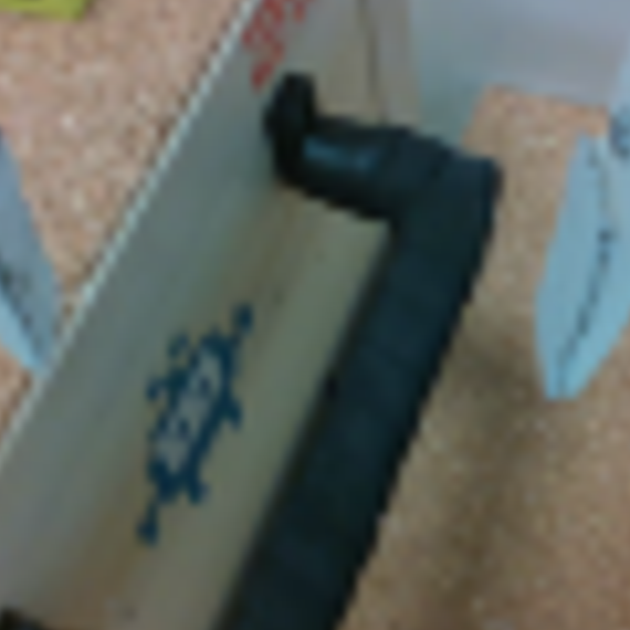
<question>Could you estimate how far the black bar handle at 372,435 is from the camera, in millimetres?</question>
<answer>about 318 millimetres</answer>
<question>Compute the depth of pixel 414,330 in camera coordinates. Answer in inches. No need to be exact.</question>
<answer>about 13 inches</answer>
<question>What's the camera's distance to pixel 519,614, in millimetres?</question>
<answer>about 438 millimetres</answer>
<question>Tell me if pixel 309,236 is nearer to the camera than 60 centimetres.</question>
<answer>yes</answer>
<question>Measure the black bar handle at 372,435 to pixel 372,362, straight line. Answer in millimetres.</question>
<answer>about 23 millimetres</answer>
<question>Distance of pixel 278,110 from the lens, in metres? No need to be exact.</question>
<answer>about 0.36 metres</answer>
